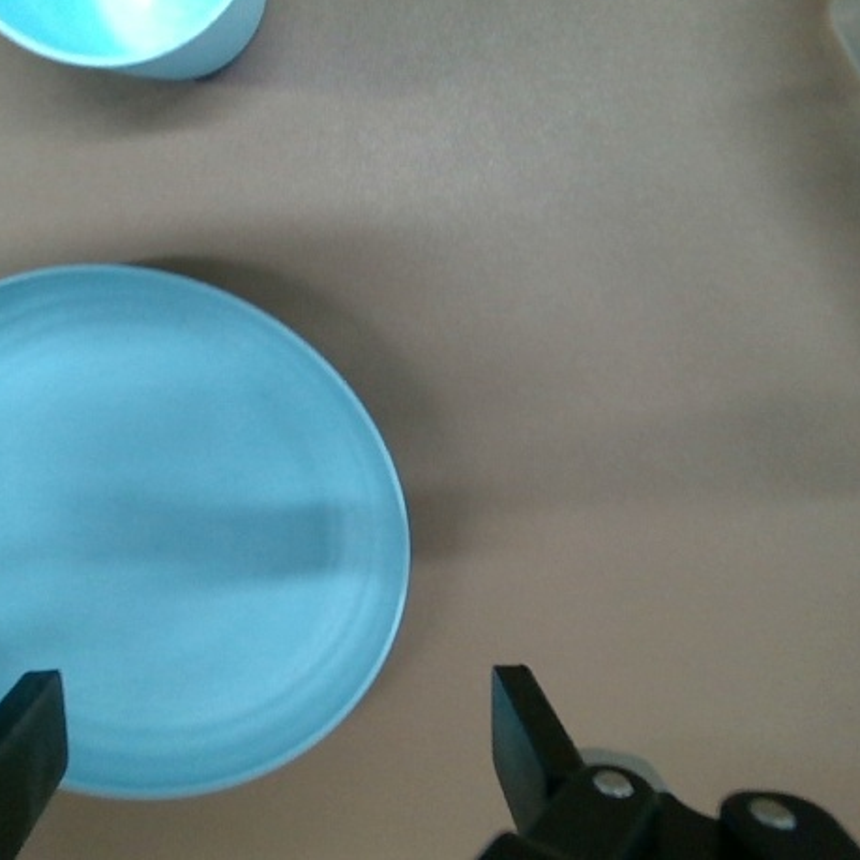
Prompt: How far is the blue cup at 139,17 in front of your fingers, counting only the gripper's forward direction?
[A] 0.14 m [B] 0.25 m [C] 0.08 m
Response: [C]

Prompt: How far is the blue plate at 105,476 in front of your fingers, counting only the gripper's forward direction?
[A] 0.10 m [B] 0.21 m [C] 0.05 m
Response: [A]

Prompt: Left or right: which way must the jaws travel to line up with the blue cup at 139,17?
[A] right [B] left
Response: [B]

